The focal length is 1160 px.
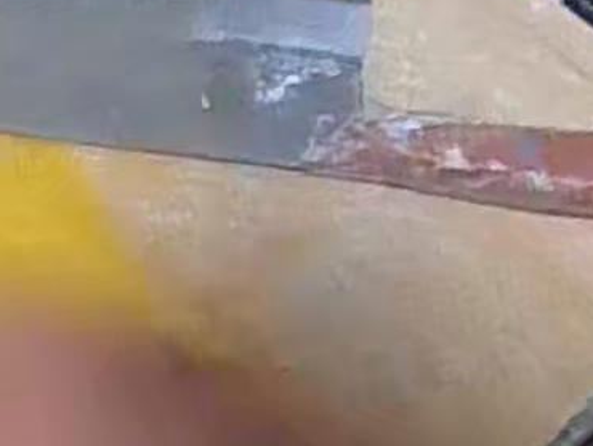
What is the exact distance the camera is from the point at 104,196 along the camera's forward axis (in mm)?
413

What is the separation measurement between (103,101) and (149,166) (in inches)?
1.29

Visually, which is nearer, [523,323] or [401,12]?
[523,323]

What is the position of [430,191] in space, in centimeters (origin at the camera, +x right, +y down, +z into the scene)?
(4.7, -1.1, 41.4)

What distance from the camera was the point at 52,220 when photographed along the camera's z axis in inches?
16.10

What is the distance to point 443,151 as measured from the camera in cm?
41.0

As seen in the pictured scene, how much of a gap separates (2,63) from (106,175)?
0.212 feet

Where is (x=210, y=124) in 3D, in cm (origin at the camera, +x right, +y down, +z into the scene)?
(-3.1, -3.6, 42.7)

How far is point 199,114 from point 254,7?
0.180 ft

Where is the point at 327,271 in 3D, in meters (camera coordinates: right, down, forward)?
(0.011, 0.017, 0.397)

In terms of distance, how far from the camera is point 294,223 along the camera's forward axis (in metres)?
0.407

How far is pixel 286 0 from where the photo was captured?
460 mm

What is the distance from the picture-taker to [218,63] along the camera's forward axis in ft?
1.443

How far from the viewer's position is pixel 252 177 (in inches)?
16.43

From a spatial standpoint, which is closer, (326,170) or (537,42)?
(326,170)

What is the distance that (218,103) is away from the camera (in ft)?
1.411

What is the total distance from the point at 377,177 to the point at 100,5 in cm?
13.1

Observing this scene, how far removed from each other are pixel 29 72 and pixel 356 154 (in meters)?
0.127

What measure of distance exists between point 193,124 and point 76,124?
0.142 ft

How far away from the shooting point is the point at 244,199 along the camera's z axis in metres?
0.413

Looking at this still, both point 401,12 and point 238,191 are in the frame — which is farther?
point 401,12
